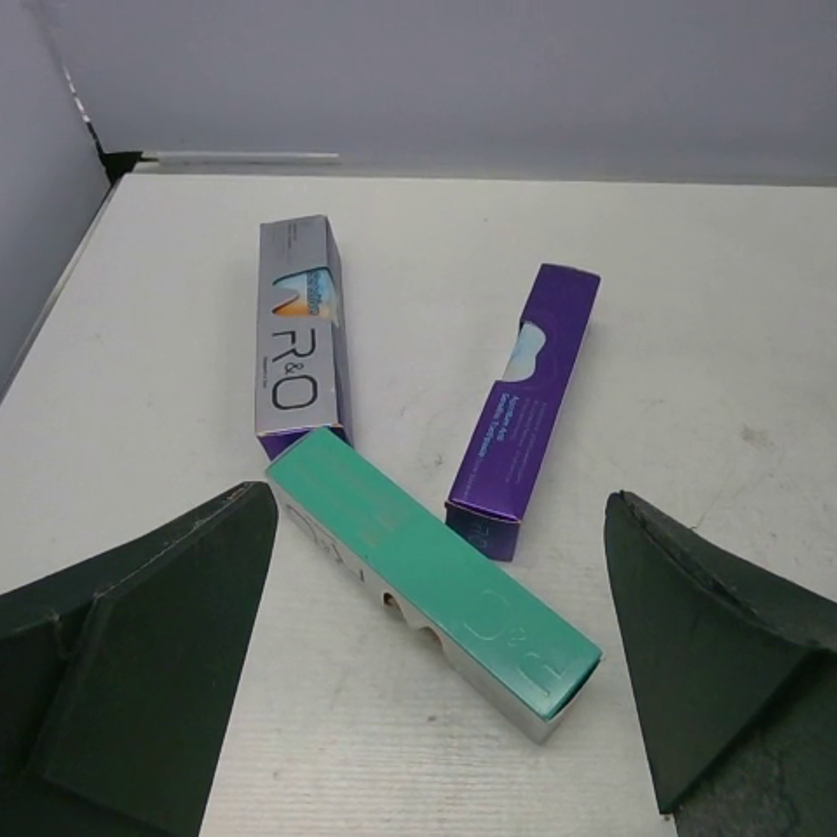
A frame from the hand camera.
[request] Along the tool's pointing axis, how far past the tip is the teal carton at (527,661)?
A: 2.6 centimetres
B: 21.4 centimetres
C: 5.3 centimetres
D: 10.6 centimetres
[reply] A
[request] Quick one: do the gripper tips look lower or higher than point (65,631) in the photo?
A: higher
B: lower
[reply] A
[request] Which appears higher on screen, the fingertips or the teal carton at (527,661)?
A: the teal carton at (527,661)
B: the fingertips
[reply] B
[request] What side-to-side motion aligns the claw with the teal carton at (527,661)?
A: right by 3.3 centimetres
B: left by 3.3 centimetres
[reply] A
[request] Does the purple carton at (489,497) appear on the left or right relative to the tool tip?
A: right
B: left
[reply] A
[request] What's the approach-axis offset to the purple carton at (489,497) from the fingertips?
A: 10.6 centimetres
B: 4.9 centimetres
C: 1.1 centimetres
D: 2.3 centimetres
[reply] A
